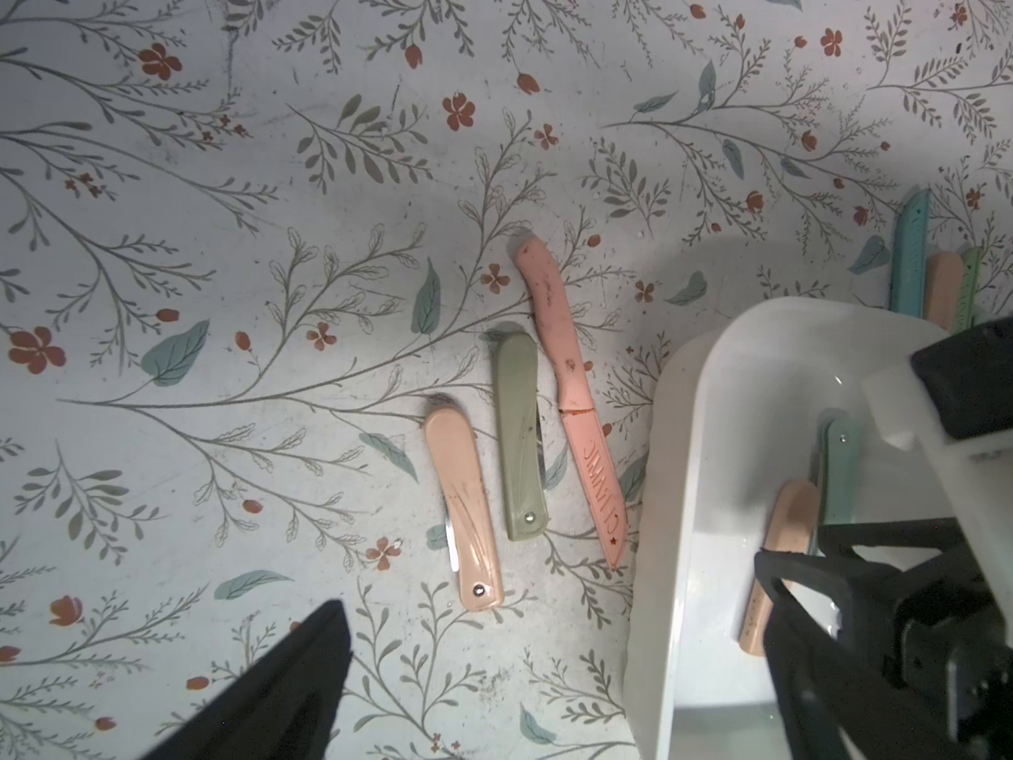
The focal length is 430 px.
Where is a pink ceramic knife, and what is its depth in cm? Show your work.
Location: (540, 270)
Opposite edges: (530, 238), (622, 556)
Apparent size = √((622 - 530)² + (556 - 238)²) = 331 px
Real size ≈ 16.8 cm
Depth = focal length · real size / apparent size = 430 · 16.8 / 331 = 21.8 cm
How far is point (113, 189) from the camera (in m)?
0.184
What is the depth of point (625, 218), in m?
0.238
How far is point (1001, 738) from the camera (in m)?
0.134
